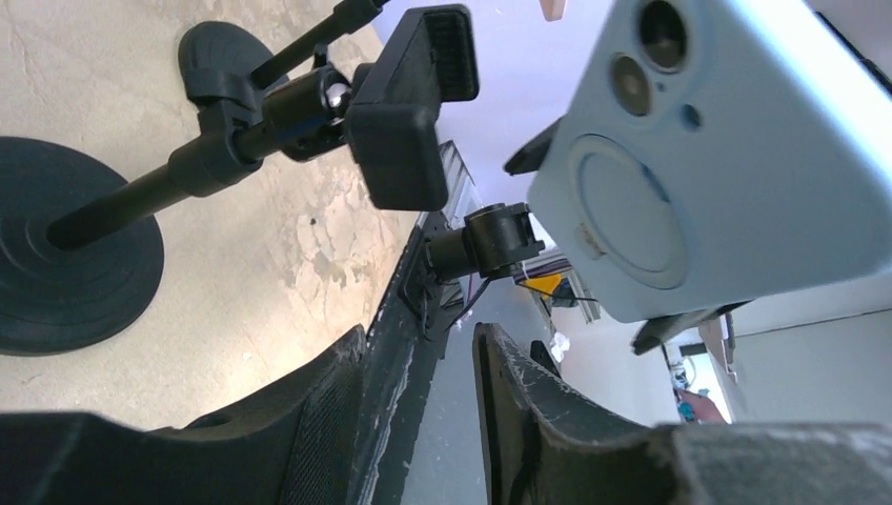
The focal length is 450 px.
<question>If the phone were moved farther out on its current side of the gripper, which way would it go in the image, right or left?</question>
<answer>right</answer>
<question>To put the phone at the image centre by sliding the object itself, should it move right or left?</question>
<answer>left</answer>
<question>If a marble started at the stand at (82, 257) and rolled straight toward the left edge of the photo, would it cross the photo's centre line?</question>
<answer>no</answer>
